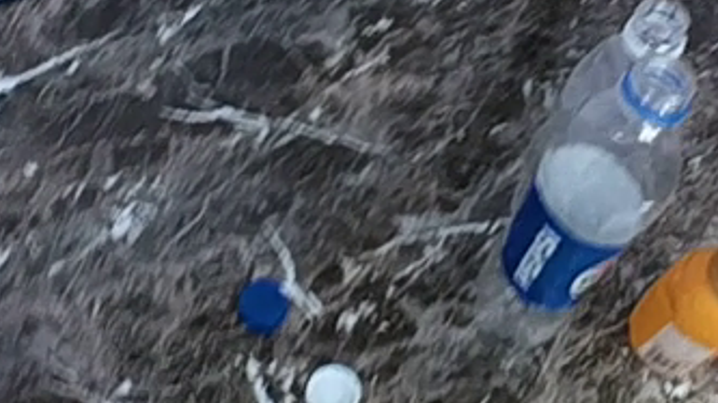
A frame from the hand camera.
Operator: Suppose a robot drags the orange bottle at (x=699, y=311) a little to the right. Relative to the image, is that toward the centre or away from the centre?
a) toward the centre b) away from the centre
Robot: b)
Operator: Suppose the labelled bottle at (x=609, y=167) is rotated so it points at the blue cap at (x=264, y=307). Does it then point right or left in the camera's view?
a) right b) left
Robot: b)
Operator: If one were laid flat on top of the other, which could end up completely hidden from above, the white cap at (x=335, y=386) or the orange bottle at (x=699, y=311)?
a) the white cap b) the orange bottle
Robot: a)
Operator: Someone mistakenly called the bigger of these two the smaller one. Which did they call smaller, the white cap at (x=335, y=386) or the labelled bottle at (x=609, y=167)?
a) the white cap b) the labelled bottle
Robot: b)
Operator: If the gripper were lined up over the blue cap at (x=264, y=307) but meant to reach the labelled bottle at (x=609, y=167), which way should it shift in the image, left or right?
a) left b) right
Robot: b)
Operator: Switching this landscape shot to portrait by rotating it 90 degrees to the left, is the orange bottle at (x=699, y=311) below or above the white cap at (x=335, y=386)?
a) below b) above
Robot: b)
